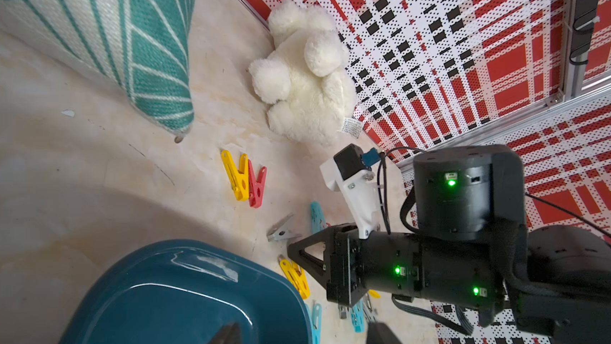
L/R offset to the yellow clothespin at pixel (x=297, y=274) from the tips (mm)? Leave out the unit. Count right as positive.
=> -6
Is the yellow clothespin at pixel (x=297, y=274) beyond where the jaws end up after a 100 mm advance along their pointing direction? (yes/no)
=> Yes
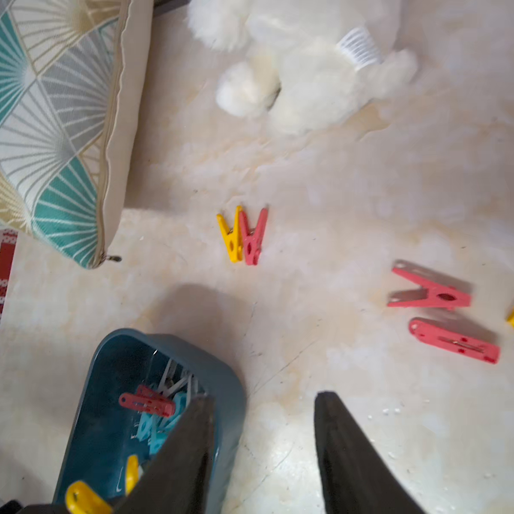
L/R offset to the red clothespin at pixel (x=430, y=334) from the tips (mm)? Leave out the unit. Positive means right.
=> 117
Is the red clothespin at pixel (x=430, y=334) beyond where the jaws end up after a 150 mm advance along their pointing direction? (yes/no)
=> No
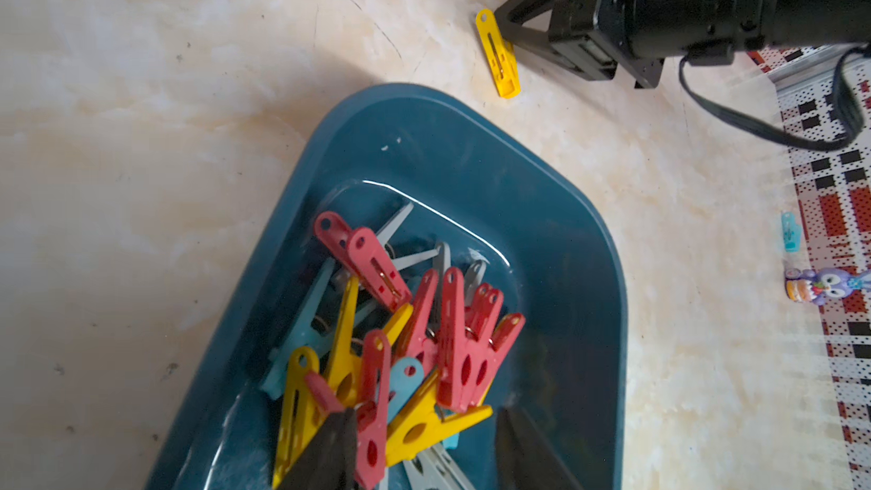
L/R offset to the yellow clothespin at pixel (x=498, y=49) from the tips (mm)? Leave out the unit. Positive means right.
=> 51
Is the yellow clothespin at pixel (x=498, y=49) beyond where the jaws end up after a 280 mm advance along their pointing direction? (yes/no)
=> No
